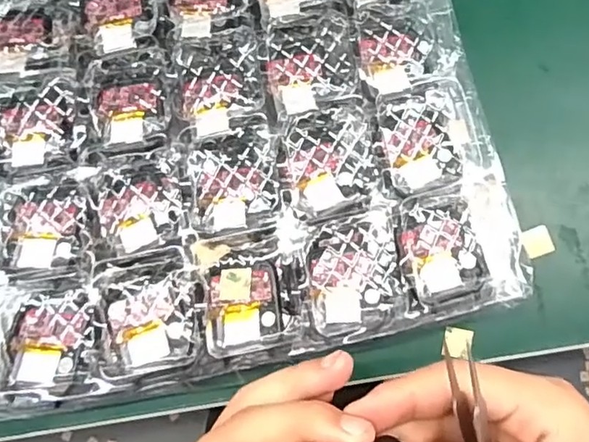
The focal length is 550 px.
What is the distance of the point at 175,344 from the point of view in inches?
11.25

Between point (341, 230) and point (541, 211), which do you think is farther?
point (541, 211)

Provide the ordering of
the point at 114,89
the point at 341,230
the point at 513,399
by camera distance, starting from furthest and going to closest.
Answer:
the point at 114,89 > the point at 341,230 > the point at 513,399

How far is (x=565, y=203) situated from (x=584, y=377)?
780mm

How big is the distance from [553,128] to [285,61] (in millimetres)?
167

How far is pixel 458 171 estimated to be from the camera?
26.9cm

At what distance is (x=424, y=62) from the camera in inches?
10.85

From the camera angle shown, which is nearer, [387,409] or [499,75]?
[387,409]

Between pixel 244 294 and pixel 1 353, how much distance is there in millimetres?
117

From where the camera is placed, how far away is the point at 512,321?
1.002 ft

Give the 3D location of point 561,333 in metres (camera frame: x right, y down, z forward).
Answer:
(0.148, 0.061, 0.298)

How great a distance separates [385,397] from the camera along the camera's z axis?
0.213m

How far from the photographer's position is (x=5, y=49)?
0.310m

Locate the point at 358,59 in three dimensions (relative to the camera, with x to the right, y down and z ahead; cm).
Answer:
(3.4, -8.7, 28.0)

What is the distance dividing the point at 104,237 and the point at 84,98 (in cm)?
7.6

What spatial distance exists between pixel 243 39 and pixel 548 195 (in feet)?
0.641

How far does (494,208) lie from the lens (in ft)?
0.856

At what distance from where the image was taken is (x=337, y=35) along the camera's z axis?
11.07 inches

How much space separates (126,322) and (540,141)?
248mm

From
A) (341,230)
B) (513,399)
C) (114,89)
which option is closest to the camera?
(513,399)

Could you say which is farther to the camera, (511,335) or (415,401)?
(511,335)

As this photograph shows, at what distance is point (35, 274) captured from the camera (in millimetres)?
295

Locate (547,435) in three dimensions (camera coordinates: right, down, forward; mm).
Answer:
(91, 76, 200)
